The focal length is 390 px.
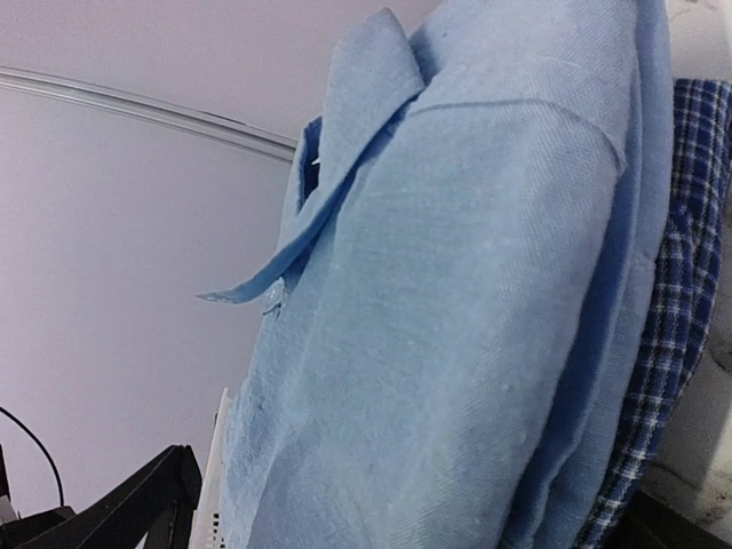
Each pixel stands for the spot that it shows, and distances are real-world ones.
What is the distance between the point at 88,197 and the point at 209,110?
23.6 cm

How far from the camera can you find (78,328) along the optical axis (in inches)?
19.73

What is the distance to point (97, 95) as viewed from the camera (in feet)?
1.617

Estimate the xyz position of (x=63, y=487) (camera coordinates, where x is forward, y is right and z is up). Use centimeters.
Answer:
(46.9, -49.7, -36.7)

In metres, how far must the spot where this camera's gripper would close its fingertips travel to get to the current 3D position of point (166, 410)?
0.553

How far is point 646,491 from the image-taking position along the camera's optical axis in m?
0.073

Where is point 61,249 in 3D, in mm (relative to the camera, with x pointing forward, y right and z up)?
(496, -461, 34)

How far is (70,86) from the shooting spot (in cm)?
47.1

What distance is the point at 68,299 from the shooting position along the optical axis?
1.632ft

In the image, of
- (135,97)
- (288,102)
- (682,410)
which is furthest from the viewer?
(135,97)

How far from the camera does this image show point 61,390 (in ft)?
1.593

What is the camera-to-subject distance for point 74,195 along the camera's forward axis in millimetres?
504

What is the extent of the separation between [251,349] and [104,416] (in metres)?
0.272

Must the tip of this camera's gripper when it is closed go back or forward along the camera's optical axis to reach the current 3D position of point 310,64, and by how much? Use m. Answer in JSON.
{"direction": "forward", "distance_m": 0.297}

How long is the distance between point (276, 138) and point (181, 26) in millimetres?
240

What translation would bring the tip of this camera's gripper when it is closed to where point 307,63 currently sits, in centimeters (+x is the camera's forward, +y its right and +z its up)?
(29.6, -5.5, 28.0)

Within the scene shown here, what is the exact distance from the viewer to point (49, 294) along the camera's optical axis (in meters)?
0.489

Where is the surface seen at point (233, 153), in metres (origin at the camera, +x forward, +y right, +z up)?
(0.574, -0.190, 0.183)

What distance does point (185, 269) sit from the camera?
1.807 ft

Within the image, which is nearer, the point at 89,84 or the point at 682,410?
the point at 682,410

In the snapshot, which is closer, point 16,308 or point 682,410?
point 682,410

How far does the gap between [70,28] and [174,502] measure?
555 millimetres

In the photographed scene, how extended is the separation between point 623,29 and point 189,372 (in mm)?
611

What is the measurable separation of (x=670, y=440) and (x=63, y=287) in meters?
0.684

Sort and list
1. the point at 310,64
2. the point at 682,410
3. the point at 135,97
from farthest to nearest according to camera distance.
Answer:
the point at 135,97
the point at 310,64
the point at 682,410

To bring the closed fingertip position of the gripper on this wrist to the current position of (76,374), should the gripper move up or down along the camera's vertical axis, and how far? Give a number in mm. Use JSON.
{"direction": "down", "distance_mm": 110}
